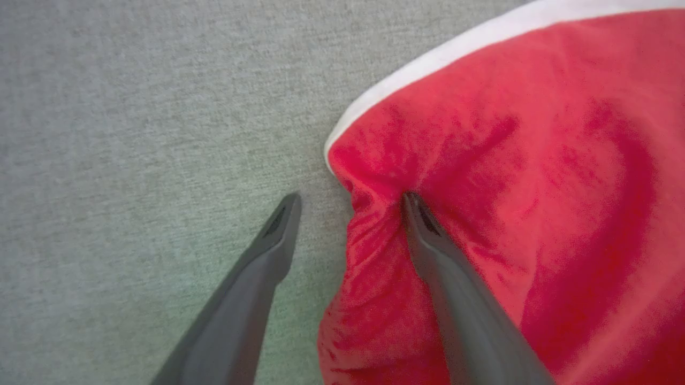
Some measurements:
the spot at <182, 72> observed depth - 9.1 centimeters
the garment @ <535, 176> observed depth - 9.2 centimeters
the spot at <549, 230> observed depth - 9.8 centimeters
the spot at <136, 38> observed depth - 9.0 centimeters
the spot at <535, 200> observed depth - 9.4 centimeters
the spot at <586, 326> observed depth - 9.3 centimeters
